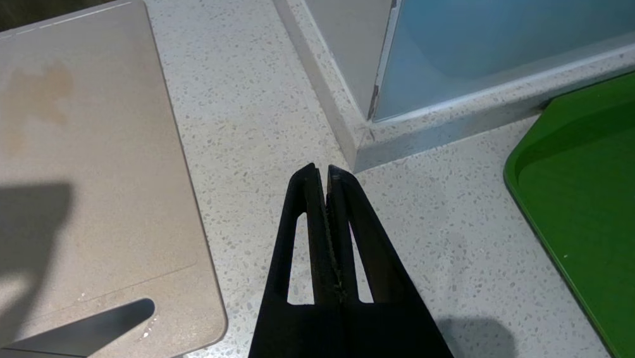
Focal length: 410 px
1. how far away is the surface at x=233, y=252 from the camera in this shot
31.4 centimeters
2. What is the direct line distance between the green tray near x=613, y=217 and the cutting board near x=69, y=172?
44.8 centimeters
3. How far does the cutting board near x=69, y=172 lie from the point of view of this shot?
33.9 centimeters
